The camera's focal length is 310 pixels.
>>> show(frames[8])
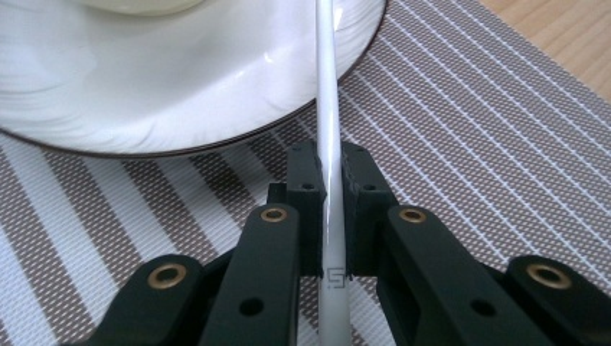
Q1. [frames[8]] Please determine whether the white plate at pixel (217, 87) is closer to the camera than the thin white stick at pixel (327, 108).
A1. No

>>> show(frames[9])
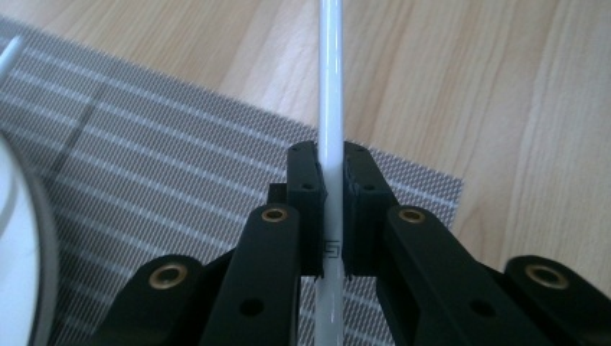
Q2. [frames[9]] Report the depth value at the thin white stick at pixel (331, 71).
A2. About 96 millimetres

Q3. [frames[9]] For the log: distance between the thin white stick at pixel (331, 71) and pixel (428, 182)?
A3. About 72 millimetres

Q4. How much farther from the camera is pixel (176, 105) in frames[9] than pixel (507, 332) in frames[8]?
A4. 103 millimetres

